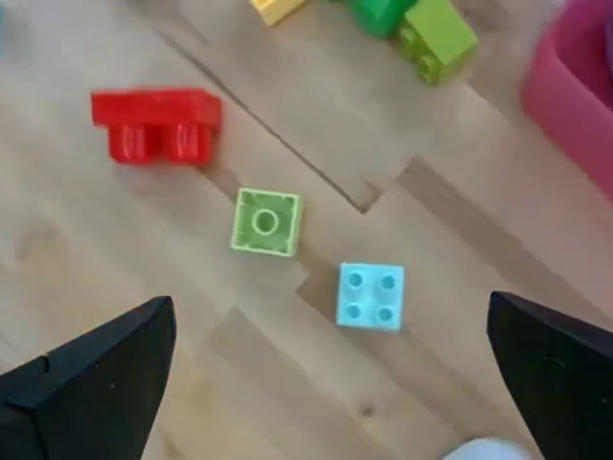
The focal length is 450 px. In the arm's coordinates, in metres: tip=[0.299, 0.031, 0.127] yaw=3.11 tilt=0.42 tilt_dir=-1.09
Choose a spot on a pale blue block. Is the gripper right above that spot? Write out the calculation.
Pale blue block: at (370, 296)
Spot straight below the gripper: (372, 280)
Gap right in the picture ≈ -0.001 m
Gap up in the picture ≈ -0.008 m
Picture right, in the arm's axes = (cos(yaw), sin(yaw)) = (cos(3.11), sin(3.11)) = (-1.000, 0.032)
Picture up, in the arm's axes = (-sin(yaw), cos(yaw)) = (-0.032, -1.000)
Move = gap right * picture right + gap up * picture up = -0.001 * (-1.000, 0.032) + (-0.008) * (-0.032, -1.000) = (0.001, 0.008) m
Goal = tip + move = (0.299, 0.031) + (0.001, 0.008) = (0.300, 0.039) m
Length of the move = sqrt(0.001^2 + 0.008^2) = 0.008 m
Lined up (within 0.02 m)? 0.008 < 0.02, so yes
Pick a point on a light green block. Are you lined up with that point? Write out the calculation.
Light green block: at (267, 221)
Spot straight below the gripper: (372, 280)
Gap right in the picture ≈ -0.054 m
Gap up in the picture ≈ 0.030 m
Picture right, in the arm's axes = (cos(yaw), sin(yaw)) = (cos(3.11), sin(3.11)) = (-1.000, 0.032)
Picture up, in the arm's axes = (-sin(yaw), cos(yaw)) = (-0.032, -1.000)
Move = gap right * picture right + gap up * picture up = -0.054 * (-1.000, 0.032) + 0.030 * (-0.032, -1.000) = (0.053, -0.032) m
Goal = tip + move = (0.299, 0.031) + (0.053, -0.032) = (0.352, -0.001) m
Length of the move = sqrt(0.053^2 + (-0.032)^2) = 0.062 m
Lined up (within 0.02 m)? 0.062 >= 0.02, so no
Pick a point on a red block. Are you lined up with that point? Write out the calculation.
Red block: at (155, 125)
Spot straight below the gripper: (372, 280)
Gap right in the picture ≈ -0.112 m
Gap up in the picture ≈ 0.081 m
Picture right, in the arm's axes = (cos(yaw), sin(yaw)) = (cos(3.11), sin(3.11)) = (-1.000, 0.032)
Picture up, in the arm's axes = (-sin(yaw), cos(yaw)) = (-0.032, -1.000)
Move = gap right * picture right + gap up * picture up = -0.112 * (-1.000, 0.032) + 0.081 * (-0.032, -1.000) = (0.109, -0.085) m
Goal = tip + move = (0.299, 0.031) + (0.109, -0.085) = (0.408, -0.054) m
Length of the move = sqrt(0.109^2 + (-0.085)^2) = 0.138 m
Lined up (within 0.02 m)? 0.138 >= 0.02, so no
